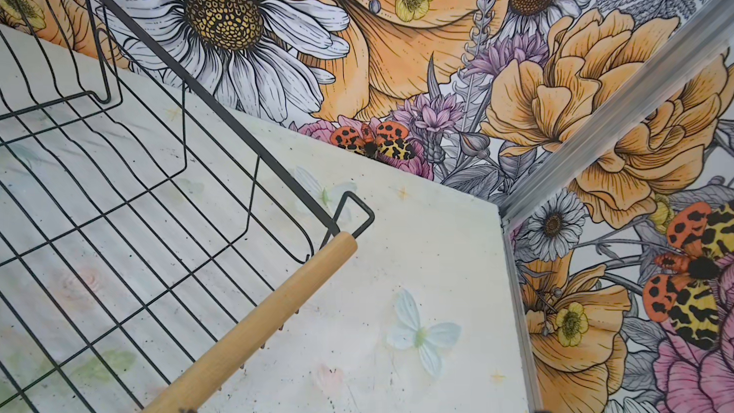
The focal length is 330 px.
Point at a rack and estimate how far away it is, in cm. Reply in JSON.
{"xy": [106, 220], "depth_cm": 38.6}
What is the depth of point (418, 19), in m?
0.433
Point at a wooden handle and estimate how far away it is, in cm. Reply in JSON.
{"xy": [208, 373], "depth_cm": 17.5}
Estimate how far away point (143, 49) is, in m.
0.491
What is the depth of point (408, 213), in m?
0.562
